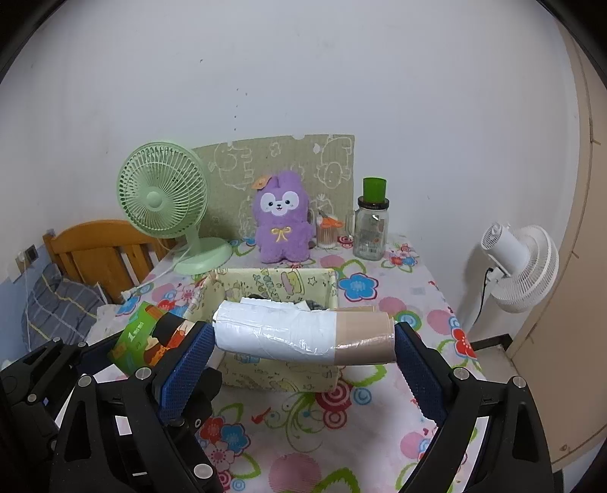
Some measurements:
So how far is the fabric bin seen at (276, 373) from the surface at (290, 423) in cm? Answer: 7.4
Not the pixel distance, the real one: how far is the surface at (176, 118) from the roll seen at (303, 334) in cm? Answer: 67.3
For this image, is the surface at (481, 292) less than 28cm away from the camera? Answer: nope
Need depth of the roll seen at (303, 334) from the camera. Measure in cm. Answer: 10.6
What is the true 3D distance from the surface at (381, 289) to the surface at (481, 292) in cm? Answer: 43.2
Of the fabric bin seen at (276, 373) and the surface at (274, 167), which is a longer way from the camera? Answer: surface at (274, 167)
